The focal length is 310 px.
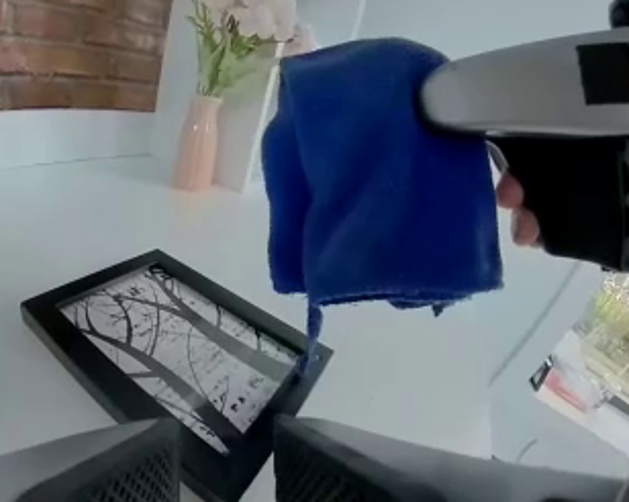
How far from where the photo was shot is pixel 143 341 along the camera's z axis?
0.143m

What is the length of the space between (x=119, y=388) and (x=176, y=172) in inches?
13.53

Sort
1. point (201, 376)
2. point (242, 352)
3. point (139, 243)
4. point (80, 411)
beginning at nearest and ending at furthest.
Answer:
point (80, 411)
point (201, 376)
point (242, 352)
point (139, 243)

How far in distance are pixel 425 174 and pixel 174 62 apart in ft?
1.669

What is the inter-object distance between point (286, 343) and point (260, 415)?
0.178ft

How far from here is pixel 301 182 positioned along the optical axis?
0.425ft

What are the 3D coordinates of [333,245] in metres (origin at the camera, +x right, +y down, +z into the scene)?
(0.008, -0.002, 0.128)

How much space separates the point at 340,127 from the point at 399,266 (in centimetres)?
5.9

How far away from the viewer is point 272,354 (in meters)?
0.175

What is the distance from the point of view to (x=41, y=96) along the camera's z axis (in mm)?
337

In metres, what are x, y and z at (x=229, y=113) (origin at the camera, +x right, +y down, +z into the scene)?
(-0.118, -0.210, 0.431)

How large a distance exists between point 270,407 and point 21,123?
0.459 m

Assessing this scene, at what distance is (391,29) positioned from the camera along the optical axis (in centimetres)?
79.8

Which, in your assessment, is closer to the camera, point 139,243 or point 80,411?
point 80,411

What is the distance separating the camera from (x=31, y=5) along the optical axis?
0.257 m

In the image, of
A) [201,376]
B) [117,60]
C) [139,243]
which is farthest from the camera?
[117,60]

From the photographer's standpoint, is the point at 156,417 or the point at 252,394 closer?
the point at 156,417

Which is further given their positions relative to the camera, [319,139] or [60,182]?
[60,182]

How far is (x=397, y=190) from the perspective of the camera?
0.124 m

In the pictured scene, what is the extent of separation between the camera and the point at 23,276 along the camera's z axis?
148 millimetres

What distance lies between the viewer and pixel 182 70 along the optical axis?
0.440 metres

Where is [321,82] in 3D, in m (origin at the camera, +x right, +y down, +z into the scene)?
(0.005, -0.068, 0.121)

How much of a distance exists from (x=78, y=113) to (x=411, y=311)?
1.692 feet
